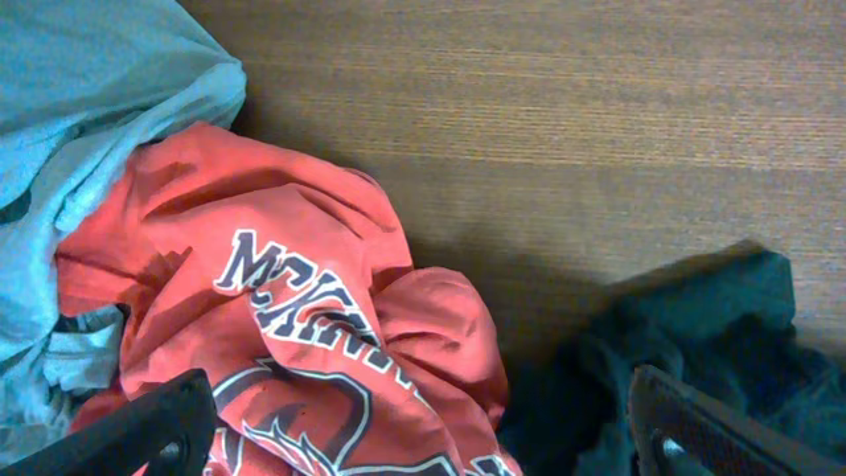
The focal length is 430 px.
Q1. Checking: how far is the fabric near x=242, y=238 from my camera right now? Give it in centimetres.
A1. That's 19.9cm.

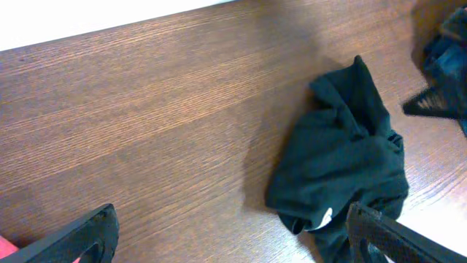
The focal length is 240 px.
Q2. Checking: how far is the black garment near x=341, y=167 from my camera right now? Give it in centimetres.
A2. That's 28.8cm.

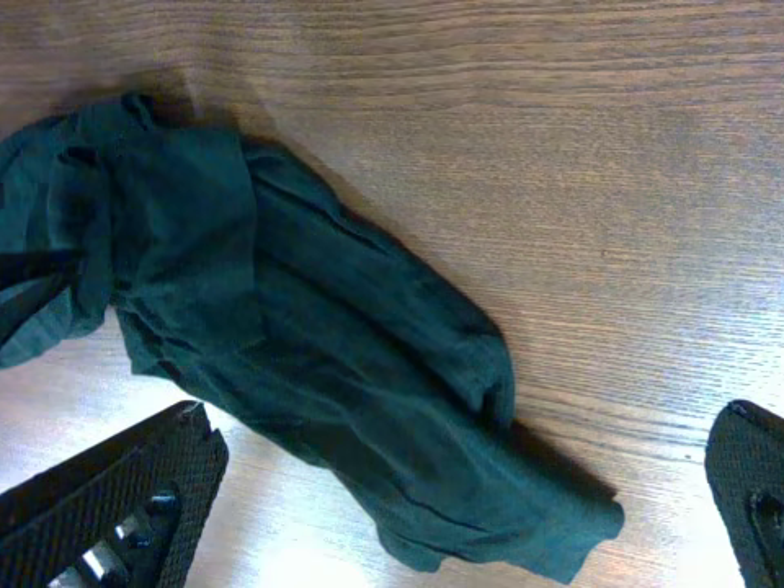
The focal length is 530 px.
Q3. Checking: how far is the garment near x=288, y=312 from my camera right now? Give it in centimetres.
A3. That's 29.3cm.

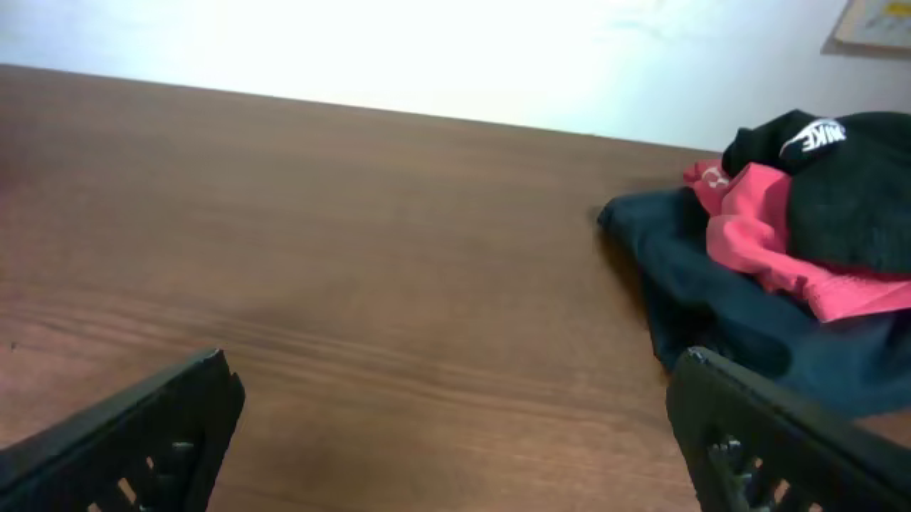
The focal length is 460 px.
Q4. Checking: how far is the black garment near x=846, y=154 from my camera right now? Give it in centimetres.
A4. That's 29.4cm.

